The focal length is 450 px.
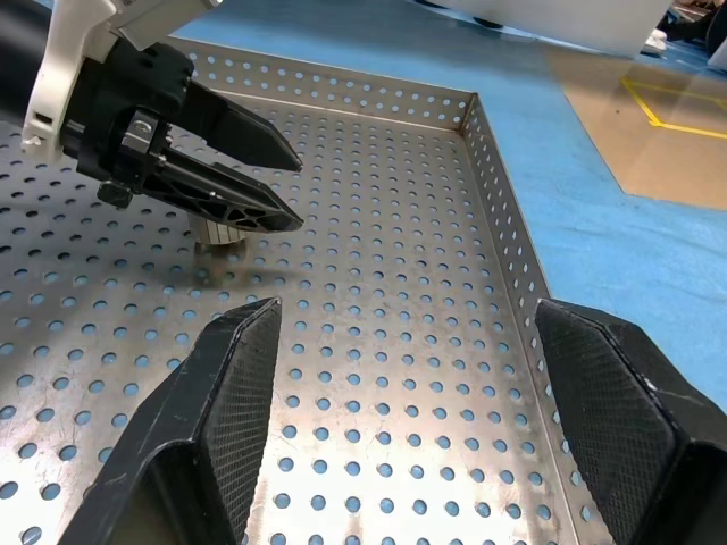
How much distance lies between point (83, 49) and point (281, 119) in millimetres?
225

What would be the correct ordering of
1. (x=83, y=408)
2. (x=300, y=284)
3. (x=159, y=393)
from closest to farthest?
(x=159, y=393)
(x=83, y=408)
(x=300, y=284)

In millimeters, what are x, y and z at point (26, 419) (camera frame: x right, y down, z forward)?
(-134, 59, 177)

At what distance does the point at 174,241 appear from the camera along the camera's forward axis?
256 mm

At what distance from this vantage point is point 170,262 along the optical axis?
0.24 meters

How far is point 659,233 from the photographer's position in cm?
34.4

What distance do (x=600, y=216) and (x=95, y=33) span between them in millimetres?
342

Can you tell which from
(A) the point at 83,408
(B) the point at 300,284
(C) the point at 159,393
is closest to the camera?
(C) the point at 159,393

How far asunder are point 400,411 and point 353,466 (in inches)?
1.37

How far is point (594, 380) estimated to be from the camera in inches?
3.02

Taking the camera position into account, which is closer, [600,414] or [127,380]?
[600,414]

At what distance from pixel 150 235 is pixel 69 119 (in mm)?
95

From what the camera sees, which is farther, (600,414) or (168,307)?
(168,307)

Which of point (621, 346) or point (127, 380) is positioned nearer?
point (621, 346)

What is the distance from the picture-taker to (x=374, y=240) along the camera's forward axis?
0.29 meters

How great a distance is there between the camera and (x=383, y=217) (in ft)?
1.01

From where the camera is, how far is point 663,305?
286 millimetres

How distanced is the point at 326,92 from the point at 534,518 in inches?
13.75

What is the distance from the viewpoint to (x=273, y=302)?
0.331 ft

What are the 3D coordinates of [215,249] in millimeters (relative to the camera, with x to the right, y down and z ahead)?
(-83, -14, 258)

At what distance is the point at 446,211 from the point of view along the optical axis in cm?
32.6

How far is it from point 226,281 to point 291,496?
0.387ft

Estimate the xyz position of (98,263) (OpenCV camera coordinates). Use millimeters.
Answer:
(-139, -5, 235)
